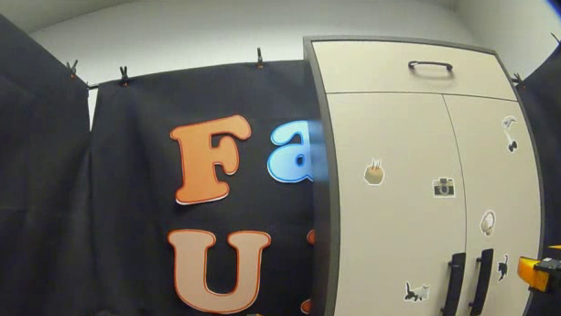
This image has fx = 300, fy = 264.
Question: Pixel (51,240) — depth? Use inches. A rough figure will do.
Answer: ~24 in

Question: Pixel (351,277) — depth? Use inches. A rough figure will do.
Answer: ~18 in

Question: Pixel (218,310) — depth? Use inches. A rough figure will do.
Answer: ~33 in

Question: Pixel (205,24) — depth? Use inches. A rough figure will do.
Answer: ~72 in

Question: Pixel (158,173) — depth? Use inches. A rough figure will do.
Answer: ~38 in

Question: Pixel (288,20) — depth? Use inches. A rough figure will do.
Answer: ~73 in

